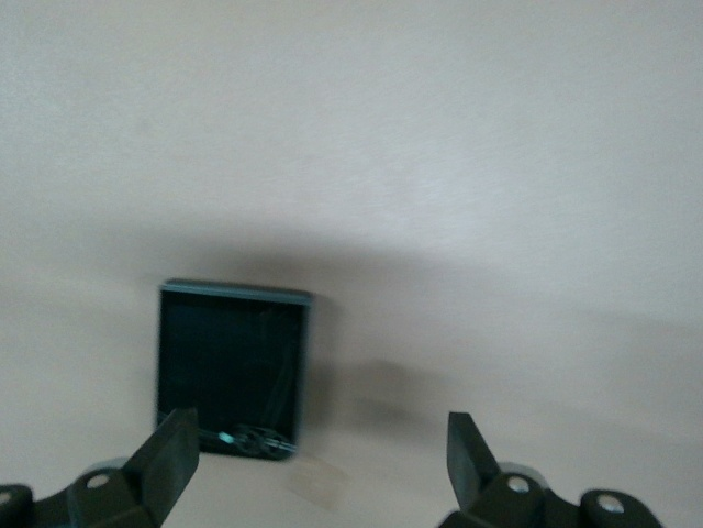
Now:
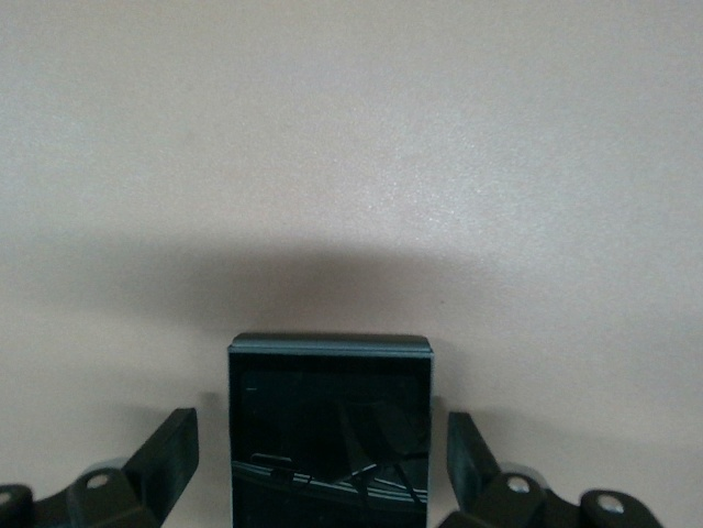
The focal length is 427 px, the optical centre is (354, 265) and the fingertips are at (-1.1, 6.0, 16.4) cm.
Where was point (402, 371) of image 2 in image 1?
[282, 310]
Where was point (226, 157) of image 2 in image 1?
[172, 144]
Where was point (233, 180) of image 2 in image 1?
[176, 162]
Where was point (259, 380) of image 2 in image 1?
[182, 314]
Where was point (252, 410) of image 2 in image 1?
[174, 334]
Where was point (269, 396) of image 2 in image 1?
[189, 327]
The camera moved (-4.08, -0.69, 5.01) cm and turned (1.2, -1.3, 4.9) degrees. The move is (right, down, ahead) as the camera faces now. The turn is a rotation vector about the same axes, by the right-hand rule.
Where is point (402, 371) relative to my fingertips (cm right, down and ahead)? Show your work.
Match in image 1: (282, 310)
Lens distortion: small
Without the rotation = (282, 310) rotated by (-1.2, 1.3, -4.9) degrees = (296, 324)
Disparity in x = 296 - 402 = -106 px
Pixels from centre = 296 - 354 = -58 px
Depth = (focal length * move right - pixels from centre * move ahead) / disparity = (427 * (-4.08) - (-58) * 5.01) / (-106) = (-1742.16 - (-290.58)) / (-106) = -1451.58 / (-106) = 13.7 cm
Right of the camera = (x - centre x) * depth / focal length = (402 - 354) * 13.7 / 427 = 1.5 cm
Down from the camera = (y - centre y) * depth / focal length = (371 - 265) * 13.7 / 427 = 3.4 cm
Offset = (right, down, depth) - fingertips = (1.5, 3.4, 13.7) - (-1.1, 6.0, 16.4) = (2.6, -2.6, -2.7) cm
Between the fingers? no
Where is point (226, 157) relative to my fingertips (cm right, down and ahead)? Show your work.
Match in image 1: (172, 144)
Lens distortion: small
Without the rotation = (172, 144) rotated by (-1.2, 1.3, -4.9) degrees = (175, 170)
Disparity in x = 175 - 226 = -51 px
Pixels from centre = 175 - 354 = -179 px
Depth = (focal length * move right - pixels from centre * move ahead) / disparity = (427 * (-4.08) - (-179) * 5.01) / (-51) = (-1742.16 - (-896.79)) / (-51) = -845.37 / (-51) = 16.6 cm
Right of the camera = (x - centre x) * depth / focal length = (226 - 354) * 16.6 / 427 = -5.0 cm
Down from the camera = (y - centre y) * depth / focal length = (157 - 265) * 16.6 / 427 = -4.2 cm
Offset = (right, down, depth) - fingertips = (-5.0, -4.2, 16.6) - (-1.1, 6.0, 16.4) = (-3.9, -10.2, 0.2) cm
Between the fingers? no
